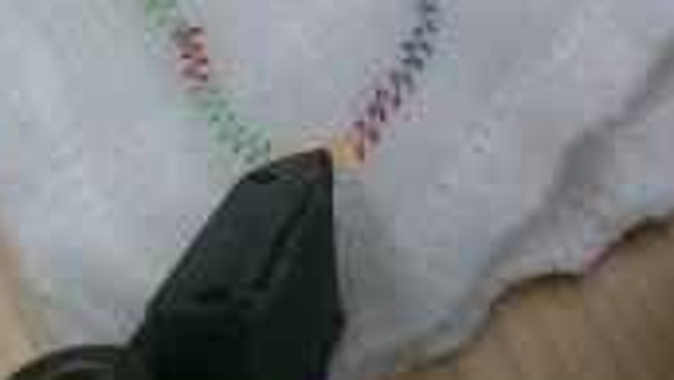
### depth of the point at 664,319
Tell me briefly.
It's 0.107m away.

### For the log: distance between the point at 664,319 and the point at 327,103? Tell me briefly.
Around 0.054m, point to point.

### Let me know the depth of the point at 190,182. Tell me briefly.
Roughly 0.119m.

### For this image, determine the depth of the point at 530,68. Tell me briefly.
Estimated at 0.116m.

### Tell me how far it is between the point at 190,182 and the point at 397,41. Tell me briefly.
It's about 0.034m.

### Kindly provide the distance between the point at 538,221 and the point at 162,225. Tell me briefly.
I get 0.049m.

